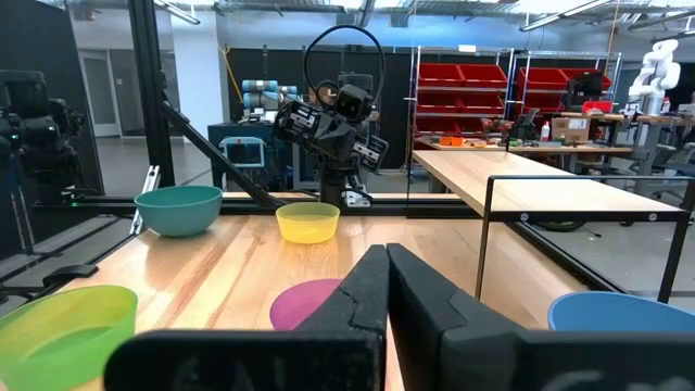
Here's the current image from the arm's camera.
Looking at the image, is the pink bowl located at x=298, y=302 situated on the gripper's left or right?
left
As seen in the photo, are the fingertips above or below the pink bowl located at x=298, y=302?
above
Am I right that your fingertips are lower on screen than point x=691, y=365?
no
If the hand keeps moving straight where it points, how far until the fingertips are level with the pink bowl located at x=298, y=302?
approximately 0.227 m
